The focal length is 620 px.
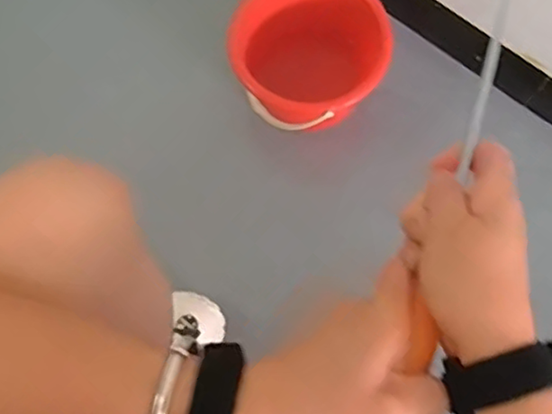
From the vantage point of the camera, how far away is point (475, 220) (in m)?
0.31

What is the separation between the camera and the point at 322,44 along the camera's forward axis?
0.82 m

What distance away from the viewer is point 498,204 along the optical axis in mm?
321

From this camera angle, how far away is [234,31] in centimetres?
76.1

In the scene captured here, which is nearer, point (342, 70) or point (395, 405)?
point (395, 405)

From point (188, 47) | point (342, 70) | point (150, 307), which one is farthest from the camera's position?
point (188, 47)

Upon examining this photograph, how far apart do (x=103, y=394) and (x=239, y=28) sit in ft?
1.76

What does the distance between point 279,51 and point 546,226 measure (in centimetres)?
43.2

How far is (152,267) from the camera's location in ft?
1.20

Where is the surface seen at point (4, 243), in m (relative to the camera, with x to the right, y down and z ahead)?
(-0.145, 0.019, 0.345)

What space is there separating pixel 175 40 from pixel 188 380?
33.28 inches

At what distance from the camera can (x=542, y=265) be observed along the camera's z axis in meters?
0.83

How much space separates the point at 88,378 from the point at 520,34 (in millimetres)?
621

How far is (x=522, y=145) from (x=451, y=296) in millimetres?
608

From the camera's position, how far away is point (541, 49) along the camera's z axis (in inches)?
28.58

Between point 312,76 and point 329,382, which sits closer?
point 329,382

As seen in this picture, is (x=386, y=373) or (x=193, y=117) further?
(x=193, y=117)

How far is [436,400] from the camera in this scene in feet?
1.03

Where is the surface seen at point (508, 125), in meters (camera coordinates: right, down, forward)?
(0.326, -0.114, 0.852)

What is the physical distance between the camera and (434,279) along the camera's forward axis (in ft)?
1.03

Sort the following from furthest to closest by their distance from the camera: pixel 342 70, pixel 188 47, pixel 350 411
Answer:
pixel 188 47 > pixel 342 70 > pixel 350 411

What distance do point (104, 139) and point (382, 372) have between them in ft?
2.94

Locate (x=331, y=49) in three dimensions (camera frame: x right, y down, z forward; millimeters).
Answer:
(75, -210, 821)
